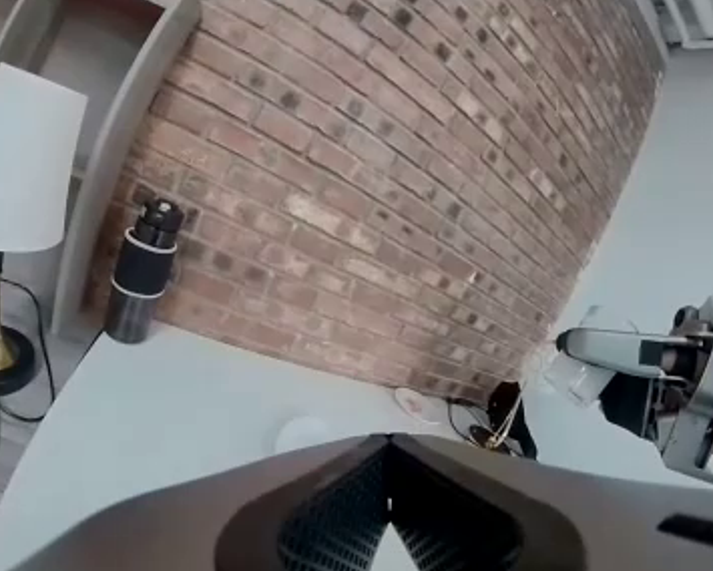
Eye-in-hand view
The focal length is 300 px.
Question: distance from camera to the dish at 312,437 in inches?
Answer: Around 20.2 inches

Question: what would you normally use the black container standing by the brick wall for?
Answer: it's normally used for holding and carrying drinks.

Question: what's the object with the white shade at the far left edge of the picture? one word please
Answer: lamp

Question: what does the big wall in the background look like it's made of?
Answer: it looks like it's made of bricks.

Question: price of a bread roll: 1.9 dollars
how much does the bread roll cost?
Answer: the bread roll costs 1.9 dollars.

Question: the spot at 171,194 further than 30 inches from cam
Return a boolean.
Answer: False

